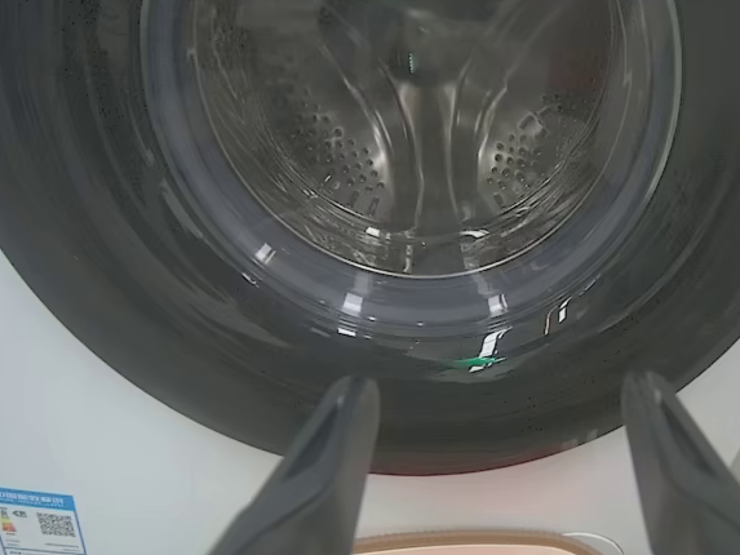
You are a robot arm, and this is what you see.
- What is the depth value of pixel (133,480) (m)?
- 0.499 meters.
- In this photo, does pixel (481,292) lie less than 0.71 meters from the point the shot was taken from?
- Yes.
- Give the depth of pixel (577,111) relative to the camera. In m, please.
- 0.363 meters.
